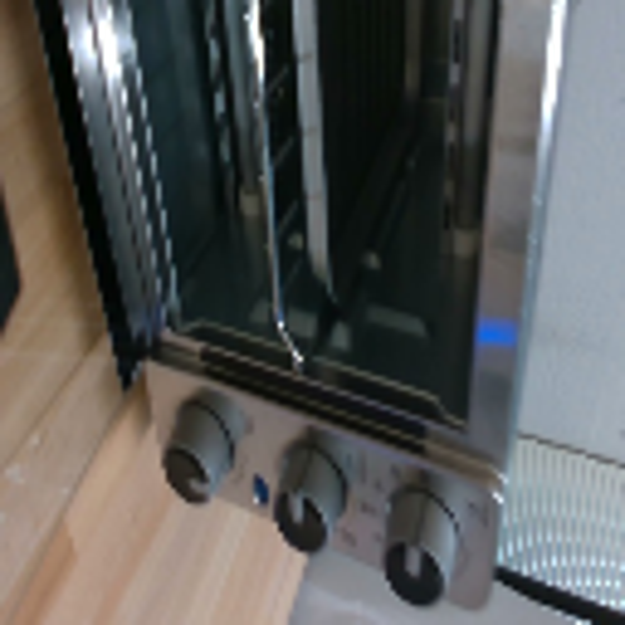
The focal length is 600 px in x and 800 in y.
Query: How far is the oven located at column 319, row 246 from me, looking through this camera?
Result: 0.297 meters
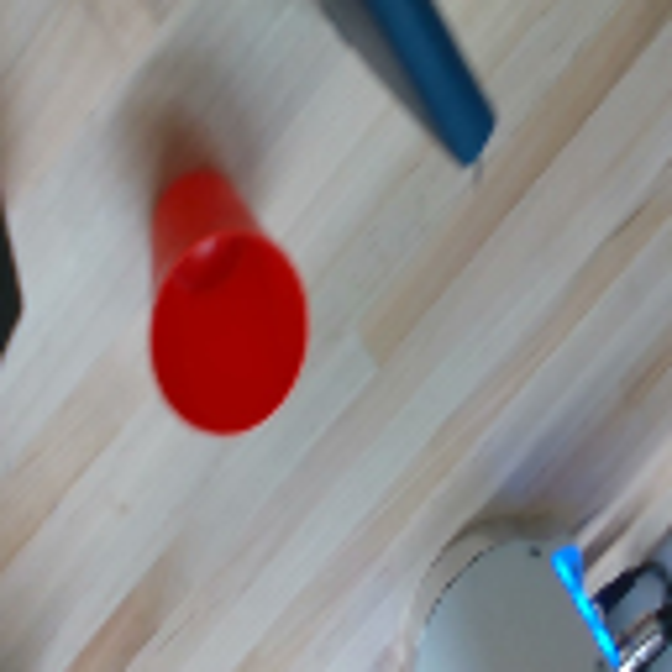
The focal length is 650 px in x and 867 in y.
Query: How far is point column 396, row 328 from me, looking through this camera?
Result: 0.439 meters
